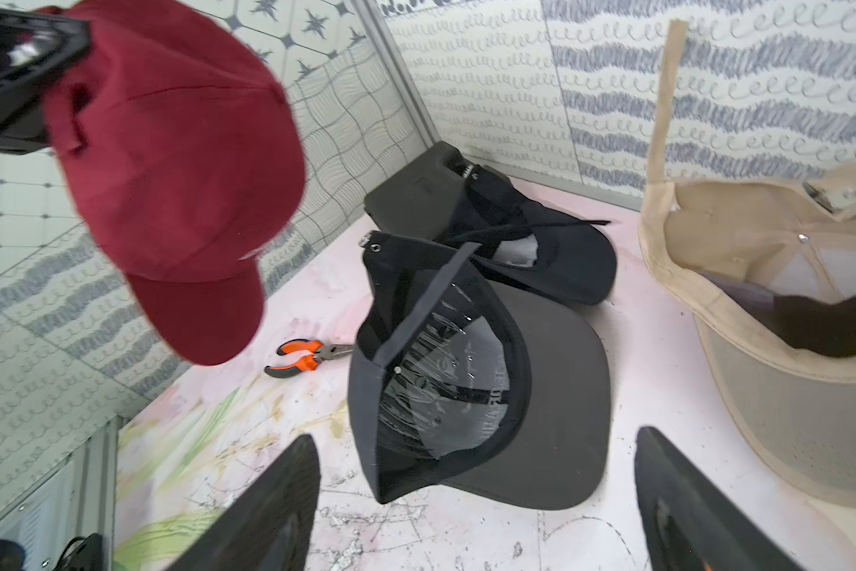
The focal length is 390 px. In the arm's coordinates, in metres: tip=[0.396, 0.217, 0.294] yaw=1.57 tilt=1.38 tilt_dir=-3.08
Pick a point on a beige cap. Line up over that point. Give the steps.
Beige cap: at (851, 283)
Where the gripper would land: below the picture
Gap right in the picture ≈ 0.265 m
Gap up in the picture ≈ 0.200 m
Picture right, in the arm's axes = (cos(yaw), sin(yaw)) = (cos(1.57), sin(1.57)) = (0.001, 1.000)
Picture up, in the arm's axes = (-sin(yaw), cos(yaw)) = (-1.000, 0.001)
Move = gap right × picture right + gap up × picture up = 0.265 × (0.001, 1.000) + 0.200 × (-1.000, 0.001) = (-0.200, 0.265) m
Target = tip + move = (0.396, 0.217) + (-0.200, 0.265) = (0.196, 0.482) m
Distance to move = √((-0.200)² + 0.265²) = 0.332 m
Lined up before moving (within 0.02 m)? 0.332 ≥ 0.02, so no
